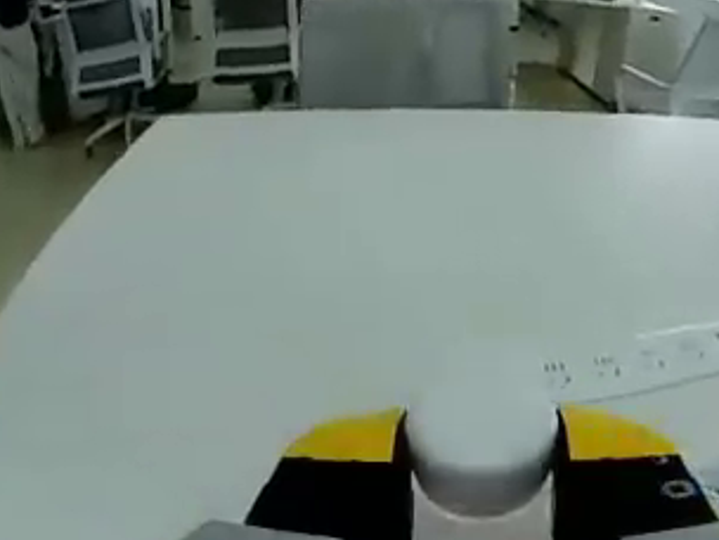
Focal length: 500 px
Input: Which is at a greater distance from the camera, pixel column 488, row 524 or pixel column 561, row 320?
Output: pixel column 561, row 320
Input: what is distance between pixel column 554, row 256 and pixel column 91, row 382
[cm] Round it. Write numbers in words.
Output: forty-five centimetres
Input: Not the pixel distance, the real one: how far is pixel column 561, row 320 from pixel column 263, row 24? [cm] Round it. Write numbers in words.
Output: two hundred eleven centimetres
